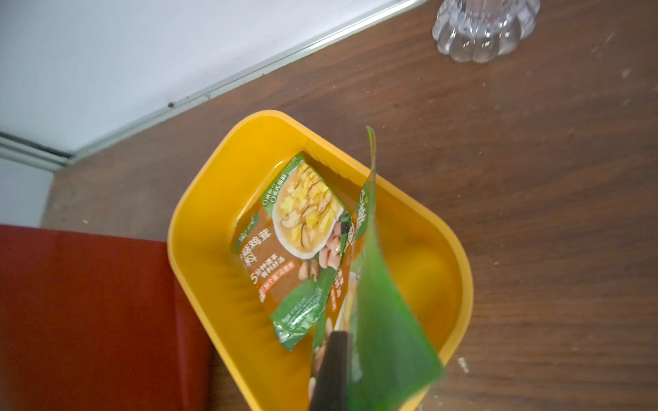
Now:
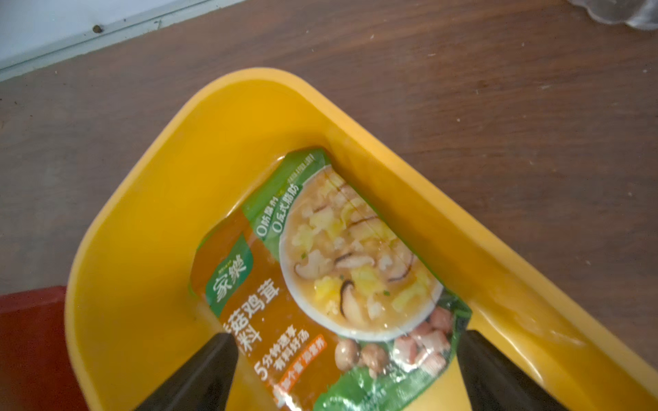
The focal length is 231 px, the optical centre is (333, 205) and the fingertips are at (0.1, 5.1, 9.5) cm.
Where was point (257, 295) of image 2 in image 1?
[258, 237]
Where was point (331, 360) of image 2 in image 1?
[296, 275]
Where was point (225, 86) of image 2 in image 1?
[246, 122]
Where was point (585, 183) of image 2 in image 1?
[455, 151]
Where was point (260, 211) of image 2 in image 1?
[265, 192]
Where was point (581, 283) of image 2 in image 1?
[455, 208]
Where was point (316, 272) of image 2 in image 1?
[293, 224]
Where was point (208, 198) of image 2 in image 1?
[238, 190]
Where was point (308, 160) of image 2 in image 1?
[293, 160]
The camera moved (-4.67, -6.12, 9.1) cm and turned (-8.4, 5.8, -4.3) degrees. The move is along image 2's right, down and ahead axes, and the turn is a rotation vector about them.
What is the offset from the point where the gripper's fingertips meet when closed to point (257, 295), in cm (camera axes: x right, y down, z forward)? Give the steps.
Same point in image 1: (258, 237)
Lens distortion: small
Corrected for the turn = (258, 237) rotated by (8.4, -5.8, 4.3) degrees = (231, 197)
Disparity in y = 197 - 295 = -98 px
Pixels from centre = 197 - 205 = -8 px
Depth = (focal length * move down - pixels from centre * move ahead) / disparity = (231 * (-6.12) - (-8) * 9.1) / (-98) = (-1413.72 - (-72.8)) / (-98) = -1340.92 / (-98) = 13.7 cm
Right of the camera: about -4.5 cm
Down from the camera: about 5.0 cm
Offset = (right, down, depth) - fingertips = (-4.5, 5.0, 13.7) - (0.1, 5.1, 9.5) = (-4.6, -0.1, 4.2) cm
Is that point where the fingertips would close? no
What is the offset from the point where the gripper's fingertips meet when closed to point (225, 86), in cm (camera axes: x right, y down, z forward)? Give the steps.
Same point in image 1: (246, 122)
Lens distortion: small, but non-square pixels can throw off triangulation
Depth: about 11.6 cm
Right of the camera: about -5.5 cm
Down from the camera: about -5.6 cm
Offset = (right, down, depth) - fingertips = (-5.5, -5.6, 11.6) - (0.1, 5.1, 9.5) = (-5.6, -10.7, 2.1) cm
Is that point where the fingertips would close? no
